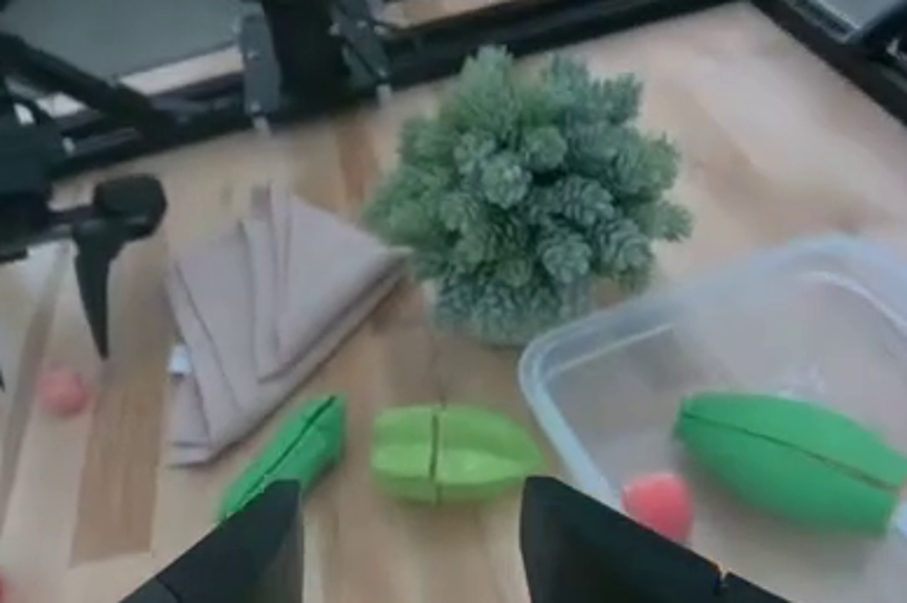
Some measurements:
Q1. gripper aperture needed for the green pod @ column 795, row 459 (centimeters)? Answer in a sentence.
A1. From the image, the width of the green pod @ column 795, row 459 is estimated at 4.5 centimeters.

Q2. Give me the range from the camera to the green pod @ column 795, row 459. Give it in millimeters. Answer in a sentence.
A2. From the lens, the green pod @ column 795, row 459 is about 296 millimeters away.

